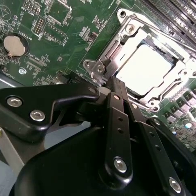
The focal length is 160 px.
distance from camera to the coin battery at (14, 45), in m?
0.151 m or so.

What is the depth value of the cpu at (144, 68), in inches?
6.0 in or so.

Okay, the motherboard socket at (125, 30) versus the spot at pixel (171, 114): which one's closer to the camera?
The motherboard socket at (125, 30), it seems.

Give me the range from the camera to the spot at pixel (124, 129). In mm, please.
Its depth is about 85 mm.

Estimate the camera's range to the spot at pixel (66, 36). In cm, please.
Depth: 15.0 cm.

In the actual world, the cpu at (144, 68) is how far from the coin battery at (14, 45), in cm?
I'd say 12.3 cm.

